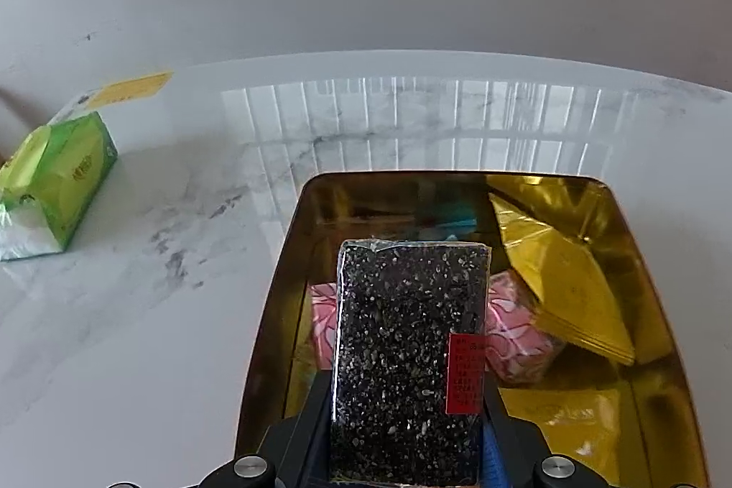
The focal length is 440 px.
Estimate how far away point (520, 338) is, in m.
0.193
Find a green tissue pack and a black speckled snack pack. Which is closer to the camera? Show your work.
Green tissue pack: pixel (52, 191), depth ≈ 26.6 cm
Black speckled snack pack: pixel (407, 356), depth ≈ 9.4 cm
Depths: 9.4 < 26.6
Closer to the camera: black speckled snack pack
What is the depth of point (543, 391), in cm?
19.4
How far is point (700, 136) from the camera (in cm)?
37.5
